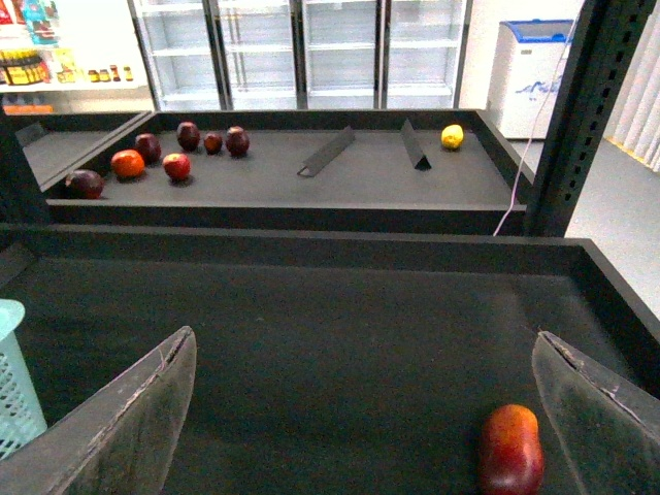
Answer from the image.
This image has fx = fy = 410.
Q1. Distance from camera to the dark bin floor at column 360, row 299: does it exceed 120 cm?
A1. Nope.

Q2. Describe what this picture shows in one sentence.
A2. A gripper's two dark fingers reach over a black display bin holding a single reddish fruit, with more fruit on a raised tray behind and glass-doored shelving in the background.

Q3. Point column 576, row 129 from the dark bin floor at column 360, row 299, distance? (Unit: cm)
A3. 45.2

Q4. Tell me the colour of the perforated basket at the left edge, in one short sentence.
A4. The basket is pale mint green.

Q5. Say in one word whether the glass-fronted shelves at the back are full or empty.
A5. Empty

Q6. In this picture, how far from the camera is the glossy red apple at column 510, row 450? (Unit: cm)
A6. 43.8

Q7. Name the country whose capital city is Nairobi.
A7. Kenya

